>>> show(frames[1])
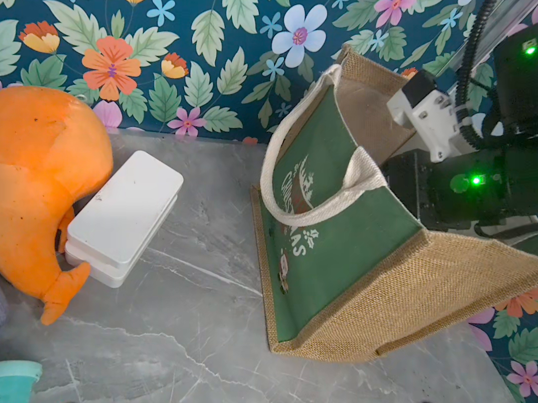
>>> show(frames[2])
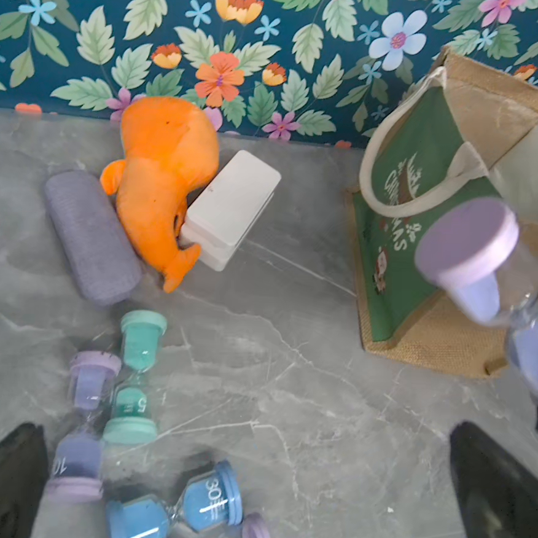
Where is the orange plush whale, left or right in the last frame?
left

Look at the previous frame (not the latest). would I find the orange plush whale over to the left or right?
left

